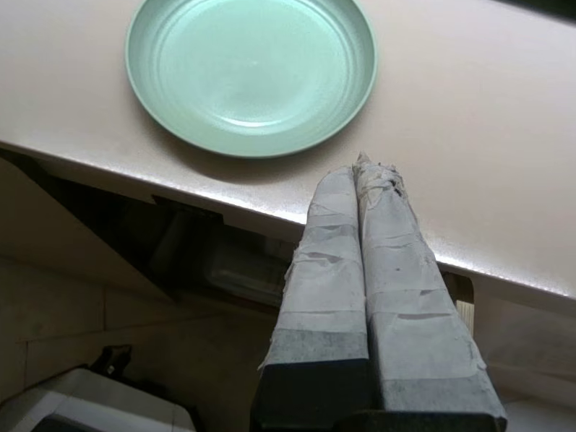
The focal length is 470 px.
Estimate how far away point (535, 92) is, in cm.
42.8
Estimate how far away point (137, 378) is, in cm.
116.6
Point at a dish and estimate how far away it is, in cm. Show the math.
Location: (251, 53)
Endpoints: (125, 57), (376, 57)
Apparent size = 376 − 125 = 251 px
Physical size ≈ 20.2 cm
Distance from the camera = focal length × physical size ÷ apparent size = 470 × 20.2 ÷ 251 = 37.8 cm
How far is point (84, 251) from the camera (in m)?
0.744
